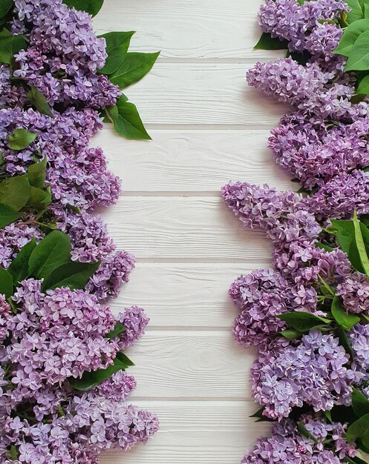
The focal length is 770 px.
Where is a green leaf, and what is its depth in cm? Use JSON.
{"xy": [100, 374], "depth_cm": 105.6}
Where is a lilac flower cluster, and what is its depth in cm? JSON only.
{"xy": [302, 444], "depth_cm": 103.5}
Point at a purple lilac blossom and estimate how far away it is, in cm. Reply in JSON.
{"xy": [303, 376], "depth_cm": 103.2}
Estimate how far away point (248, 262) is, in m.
1.12
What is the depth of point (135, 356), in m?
1.11
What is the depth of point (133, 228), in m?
1.13
